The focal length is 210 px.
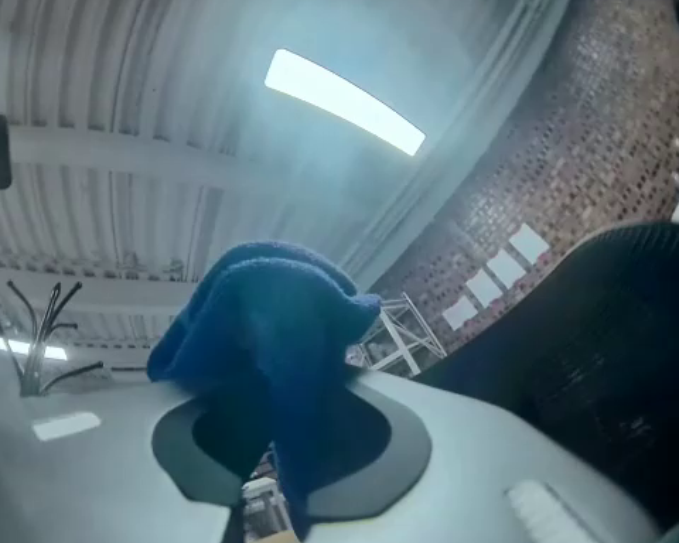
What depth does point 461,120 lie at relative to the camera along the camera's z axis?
1.560m

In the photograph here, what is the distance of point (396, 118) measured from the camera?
113.4 cm

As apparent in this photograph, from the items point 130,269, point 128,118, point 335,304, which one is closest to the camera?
point 335,304

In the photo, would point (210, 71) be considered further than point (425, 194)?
No

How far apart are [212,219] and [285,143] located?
37.80 inches

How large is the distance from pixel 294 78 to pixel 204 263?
202.6cm

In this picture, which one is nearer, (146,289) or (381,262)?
(146,289)

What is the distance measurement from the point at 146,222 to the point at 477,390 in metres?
2.215

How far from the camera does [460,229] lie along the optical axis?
1993 mm

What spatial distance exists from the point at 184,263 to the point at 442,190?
2823 mm

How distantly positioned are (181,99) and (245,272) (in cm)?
166.2

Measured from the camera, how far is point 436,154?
1774 mm

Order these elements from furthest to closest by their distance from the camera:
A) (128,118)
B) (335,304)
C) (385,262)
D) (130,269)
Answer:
1. (385,262)
2. (130,269)
3. (128,118)
4. (335,304)

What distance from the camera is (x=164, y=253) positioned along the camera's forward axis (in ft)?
5.536

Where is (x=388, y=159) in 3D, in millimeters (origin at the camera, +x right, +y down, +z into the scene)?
(537, -1146, 2057)

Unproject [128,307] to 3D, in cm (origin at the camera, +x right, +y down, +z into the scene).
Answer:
(-209.5, 41.8, 150.5)

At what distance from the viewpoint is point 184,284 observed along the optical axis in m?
2.044

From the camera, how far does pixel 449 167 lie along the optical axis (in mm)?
1967

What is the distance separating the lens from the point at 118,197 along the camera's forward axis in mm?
1067

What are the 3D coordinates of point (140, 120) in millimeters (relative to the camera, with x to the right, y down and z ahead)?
(-1252, -988, 812)

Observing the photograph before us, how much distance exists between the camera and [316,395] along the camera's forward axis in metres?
0.077

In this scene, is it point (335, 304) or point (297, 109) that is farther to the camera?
point (297, 109)

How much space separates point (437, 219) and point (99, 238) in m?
3.322
